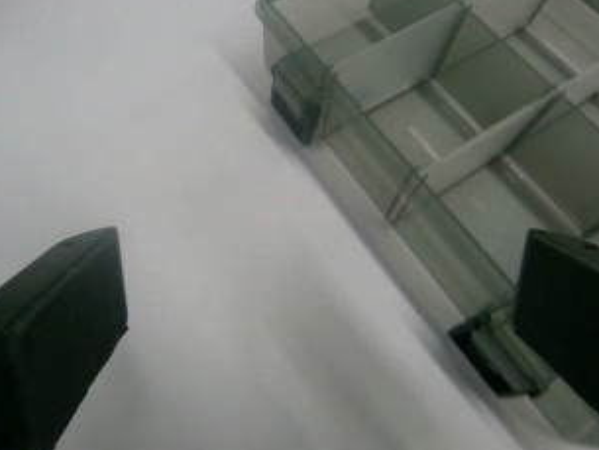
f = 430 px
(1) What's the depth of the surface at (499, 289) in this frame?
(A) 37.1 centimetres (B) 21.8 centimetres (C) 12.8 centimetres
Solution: C
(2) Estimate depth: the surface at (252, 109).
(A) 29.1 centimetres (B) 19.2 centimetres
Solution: B
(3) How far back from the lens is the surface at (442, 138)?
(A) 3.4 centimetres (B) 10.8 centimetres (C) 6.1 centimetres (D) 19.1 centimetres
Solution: D
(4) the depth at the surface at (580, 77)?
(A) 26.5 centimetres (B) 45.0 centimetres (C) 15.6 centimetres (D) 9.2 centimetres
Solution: C
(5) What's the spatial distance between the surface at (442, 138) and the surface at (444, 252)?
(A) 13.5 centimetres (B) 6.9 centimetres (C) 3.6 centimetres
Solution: B
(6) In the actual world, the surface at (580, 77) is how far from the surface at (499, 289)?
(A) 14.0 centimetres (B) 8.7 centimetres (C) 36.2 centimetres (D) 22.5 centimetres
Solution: B
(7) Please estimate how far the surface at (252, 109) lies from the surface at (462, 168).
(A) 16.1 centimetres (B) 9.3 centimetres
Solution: B
